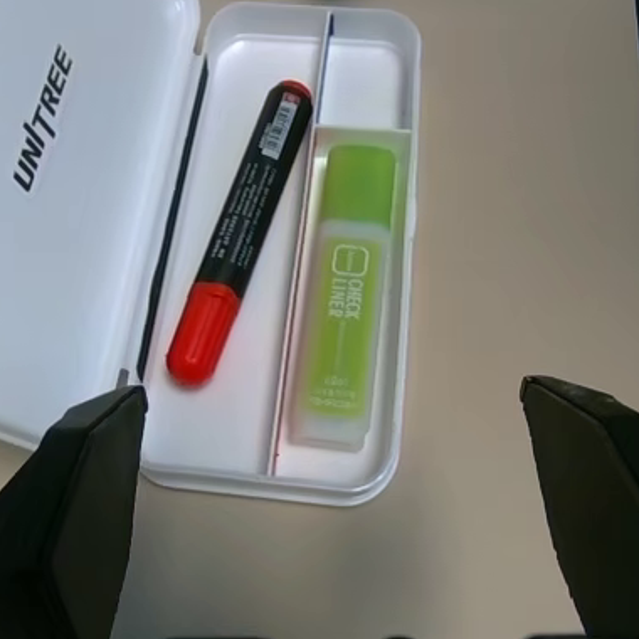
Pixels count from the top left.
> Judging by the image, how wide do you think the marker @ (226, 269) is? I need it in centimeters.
1.6
